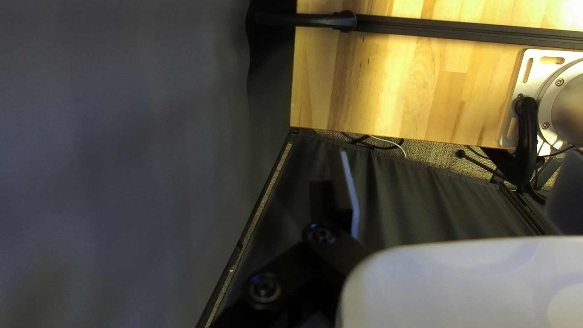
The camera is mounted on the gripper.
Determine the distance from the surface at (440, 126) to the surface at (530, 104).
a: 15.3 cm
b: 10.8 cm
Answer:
b
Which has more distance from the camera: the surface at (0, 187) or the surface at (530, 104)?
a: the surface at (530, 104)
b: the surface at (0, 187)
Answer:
a
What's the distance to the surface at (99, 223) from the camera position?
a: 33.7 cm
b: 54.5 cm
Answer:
a
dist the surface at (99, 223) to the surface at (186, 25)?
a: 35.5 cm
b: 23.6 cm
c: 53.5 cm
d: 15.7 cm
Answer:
b
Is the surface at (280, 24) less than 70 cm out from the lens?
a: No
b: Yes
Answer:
b
